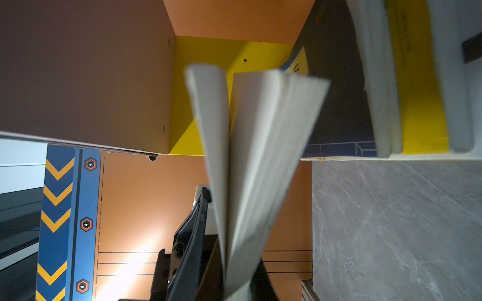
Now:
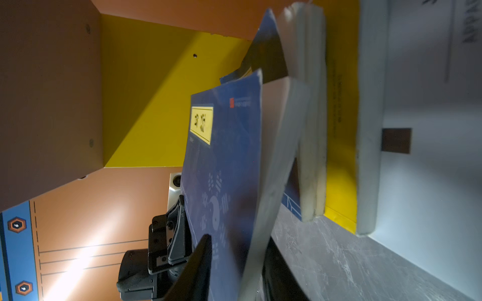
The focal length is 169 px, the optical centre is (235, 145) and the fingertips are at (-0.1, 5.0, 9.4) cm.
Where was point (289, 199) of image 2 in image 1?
[359, 145]
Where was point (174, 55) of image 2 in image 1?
[228, 61]
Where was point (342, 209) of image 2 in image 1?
[426, 134]
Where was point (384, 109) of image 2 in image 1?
[459, 25]
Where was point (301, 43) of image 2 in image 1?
out of view
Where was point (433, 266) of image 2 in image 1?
out of view
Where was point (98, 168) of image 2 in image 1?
[165, 153]
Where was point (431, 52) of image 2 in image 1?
out of view
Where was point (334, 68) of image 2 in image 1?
[395, 7]
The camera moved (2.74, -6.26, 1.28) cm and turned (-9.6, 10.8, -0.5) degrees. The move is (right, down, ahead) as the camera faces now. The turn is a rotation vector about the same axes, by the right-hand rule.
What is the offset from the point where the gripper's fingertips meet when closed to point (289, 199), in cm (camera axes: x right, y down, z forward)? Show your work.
Same point in image 1: (359, 145)
Lens distortion: small
Corrected for the turn = (359, 145) rotated by (9.6, -10.8, 0.5) degrees = (317, 119)
Disparity in y = 119 - 199 = -80 px
Pixels from centre = 119 - 145 = -26 px
Depth = (focal length * move down - pixels from centre * move ahead) / disparity = (169 * (-6.26) - (-26) * 1.28) / (-80) = (-1057.94 - (-33.28)) / (-80) = -1024.66 / (-80) = 12.8 cm
Right of the camera ≈ 4.1 cm
Down from the camera ≈ 3.8 cm
Offset = (right, down, depth) - fingertips = (4.1, 3.8, 12.8) - (-0.1, 5.0, 9.4) = (4.2, -1.2, 3.4) cm
If I closed now, would that point be between the fingertips? no
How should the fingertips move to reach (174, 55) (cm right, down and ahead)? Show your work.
Same point in image 1: (228, 61)
Lens distortion: small
Corrected for the turn = (228, 61) rotated by (9.6, -10.8, 0.5) degrees = (194, 19)
Disparity in y = 19 - 55 = -36 px
Pixels from centre = 19 - 145 = -126 px
Depth = (focal length * move down - pixels from centre * move ahead) / disparity = (169 * (-6.26) - (-126) * 1.28) / (-36) = (-1057.94 - (-161.28)) / (-36) = -896.66 / (-36) = 24.9 cm
Right of the camera ≈ -8.9 cm
Down from the camera ≈ -12.4 cm
Offset = (right, down, depth) - fingertips = (-8.9, -12.4, 24.9) - (-0.1, 5.0, 9.4) = (-8.8, -17.4, 15.5) cm
If I closed now, would that point be between the fingertips? no
